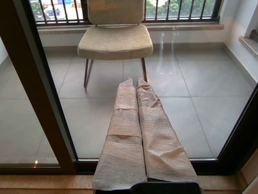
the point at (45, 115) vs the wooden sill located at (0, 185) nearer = the point at (45, 115)
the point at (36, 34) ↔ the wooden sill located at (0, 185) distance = 1.036 metres
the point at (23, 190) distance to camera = 1.133 metres
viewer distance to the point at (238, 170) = 1.143 metres
